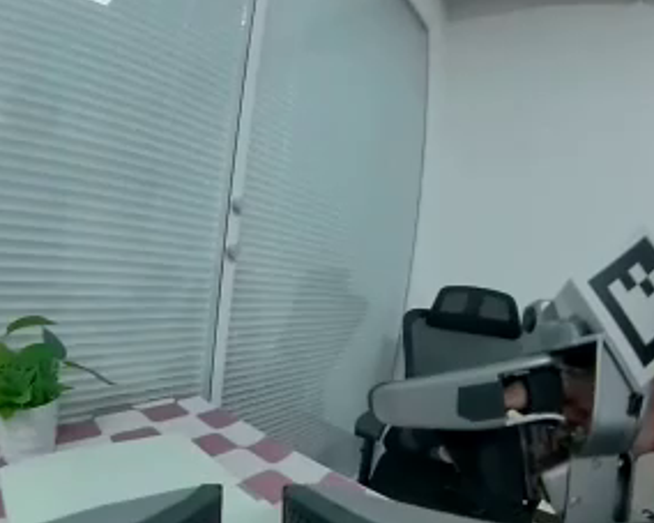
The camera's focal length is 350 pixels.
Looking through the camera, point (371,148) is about 1.32 metres away.
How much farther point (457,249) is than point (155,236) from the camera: 1.00 metres.
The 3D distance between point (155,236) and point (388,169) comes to 1.04 metres.
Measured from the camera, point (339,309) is 1.22 metres away.
